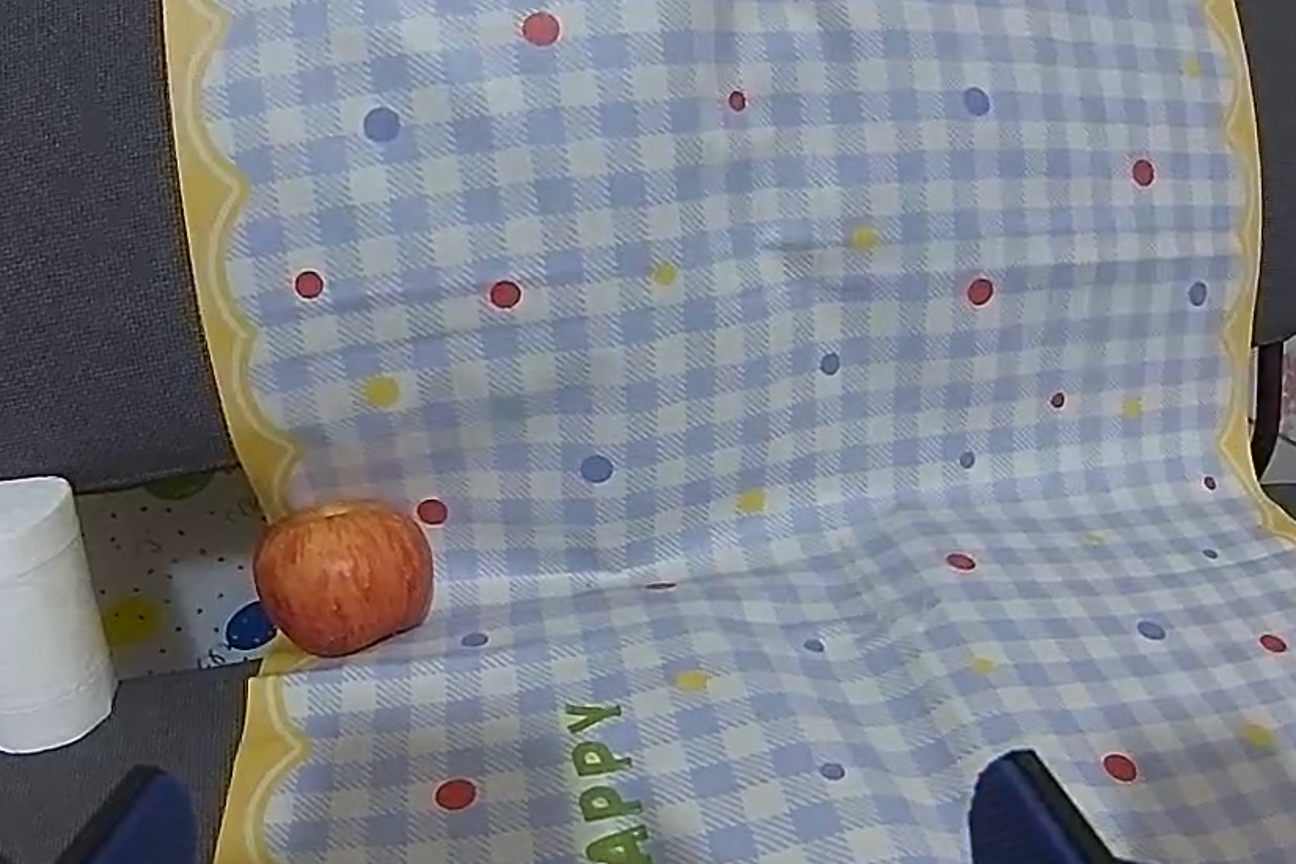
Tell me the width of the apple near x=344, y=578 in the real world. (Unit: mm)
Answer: It measures about 81 millimeters.
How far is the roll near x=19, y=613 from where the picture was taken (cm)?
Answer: 35.0 centimeters, roughly.
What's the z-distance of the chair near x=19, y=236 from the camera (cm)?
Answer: The depth is 35.3 centimeters.
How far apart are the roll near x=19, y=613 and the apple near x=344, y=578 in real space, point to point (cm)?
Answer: It's about 14.3 centimeters.
